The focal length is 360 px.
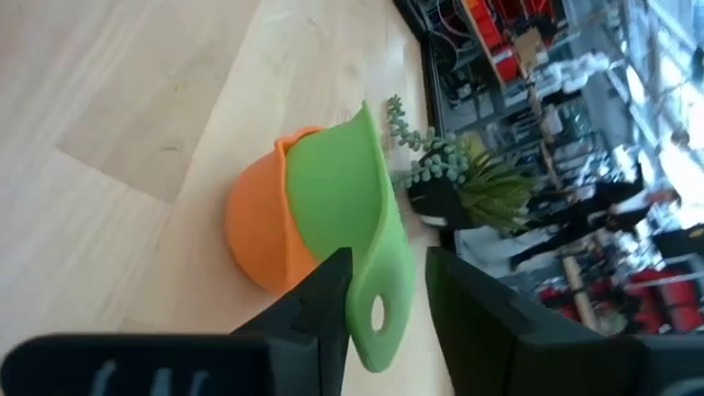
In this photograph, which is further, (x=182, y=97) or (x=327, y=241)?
(x=182, y=97)

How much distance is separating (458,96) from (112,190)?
4.07 meters

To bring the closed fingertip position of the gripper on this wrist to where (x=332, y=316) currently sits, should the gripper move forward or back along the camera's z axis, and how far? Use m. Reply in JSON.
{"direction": "back", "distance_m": 0.041}

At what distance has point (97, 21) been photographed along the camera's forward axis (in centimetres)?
15.6

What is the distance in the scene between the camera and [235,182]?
0.19 meters

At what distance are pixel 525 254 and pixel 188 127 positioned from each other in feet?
12.39

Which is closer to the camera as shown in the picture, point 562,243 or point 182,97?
point 182,97

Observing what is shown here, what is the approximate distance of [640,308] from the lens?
7.444ft

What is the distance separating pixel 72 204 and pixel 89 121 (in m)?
0.04

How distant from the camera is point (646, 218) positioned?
3078mm

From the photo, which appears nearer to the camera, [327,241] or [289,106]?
[327,241]

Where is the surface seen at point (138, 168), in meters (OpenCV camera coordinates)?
(-0.091, -0.013, 0.149)

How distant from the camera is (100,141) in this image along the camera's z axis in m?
0.14

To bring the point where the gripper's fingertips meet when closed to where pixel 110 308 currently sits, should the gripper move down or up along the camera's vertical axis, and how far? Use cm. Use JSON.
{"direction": "down", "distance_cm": 2.0}

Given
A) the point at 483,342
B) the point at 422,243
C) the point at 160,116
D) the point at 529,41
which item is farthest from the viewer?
the point at 529,41

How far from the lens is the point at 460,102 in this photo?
3.83 m

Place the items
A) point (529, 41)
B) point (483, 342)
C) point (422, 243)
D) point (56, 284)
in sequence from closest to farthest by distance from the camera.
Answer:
point (483, 342)
point (56, 284)
point (422, 243)
point (529, 41)

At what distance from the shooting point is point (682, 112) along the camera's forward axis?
3392 mm

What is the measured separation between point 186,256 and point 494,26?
3457 millimetres

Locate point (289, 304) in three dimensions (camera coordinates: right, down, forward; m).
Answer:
(-0.012, 0.020, 0.068)

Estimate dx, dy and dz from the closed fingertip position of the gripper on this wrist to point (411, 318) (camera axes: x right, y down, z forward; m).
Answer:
(0.038, 0.080, 0.187)

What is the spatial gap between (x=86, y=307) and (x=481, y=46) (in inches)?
142.93

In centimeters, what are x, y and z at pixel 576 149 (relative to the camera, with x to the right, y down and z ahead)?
(233.5, -53.5, 368.5)

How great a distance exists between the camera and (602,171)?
3633 millimetres

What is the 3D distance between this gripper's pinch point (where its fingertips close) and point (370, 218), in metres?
0.02

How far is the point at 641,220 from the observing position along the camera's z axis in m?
3.08

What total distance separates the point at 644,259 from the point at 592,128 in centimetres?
153.6
